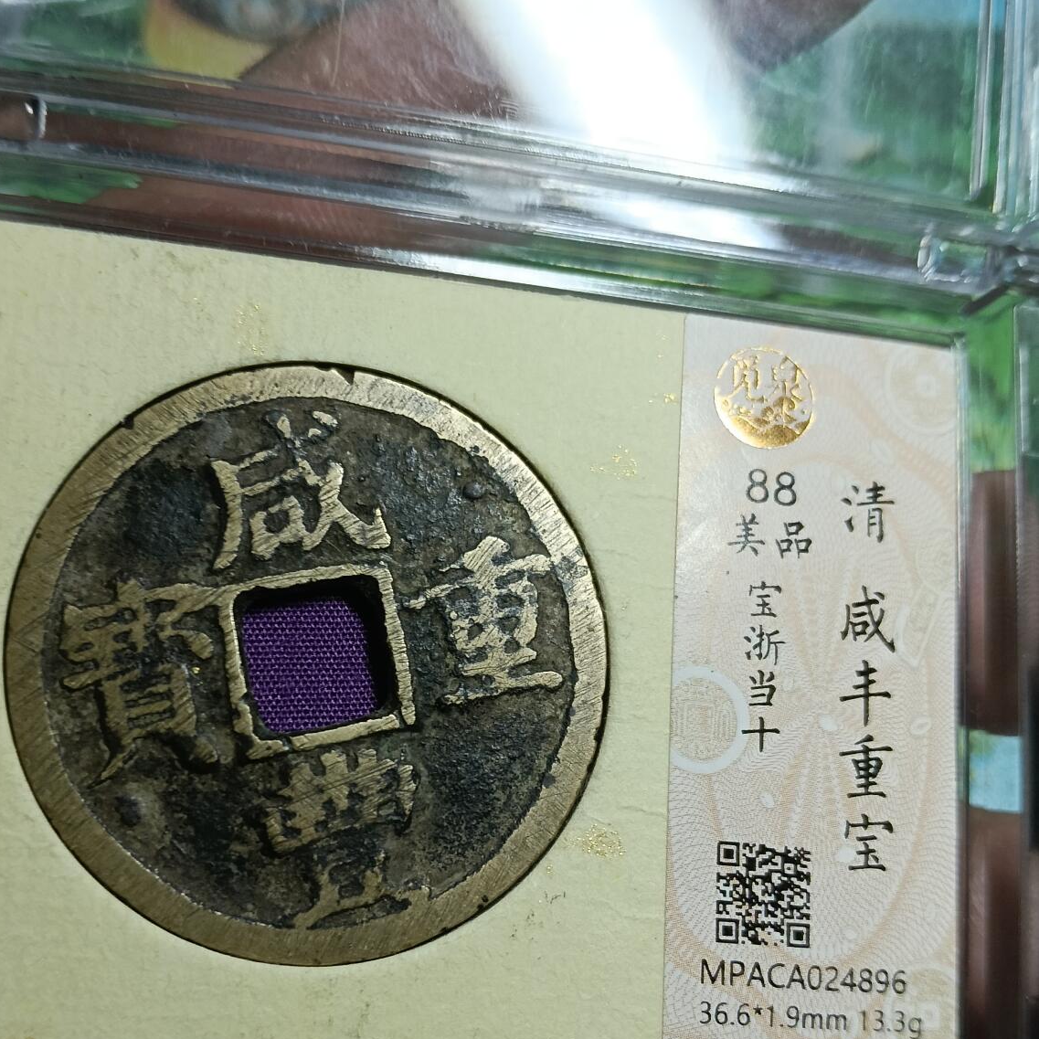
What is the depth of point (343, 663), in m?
0.078
